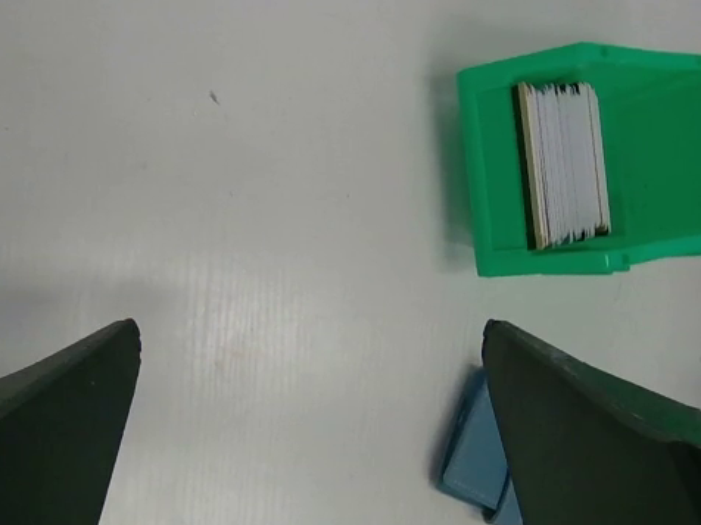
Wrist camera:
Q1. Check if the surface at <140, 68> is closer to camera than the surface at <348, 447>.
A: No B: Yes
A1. B

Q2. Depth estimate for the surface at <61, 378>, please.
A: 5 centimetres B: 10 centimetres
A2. B

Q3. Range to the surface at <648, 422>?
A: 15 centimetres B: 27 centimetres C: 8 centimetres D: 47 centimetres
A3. C

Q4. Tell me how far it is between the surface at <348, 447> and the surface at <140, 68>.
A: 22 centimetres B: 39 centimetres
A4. A

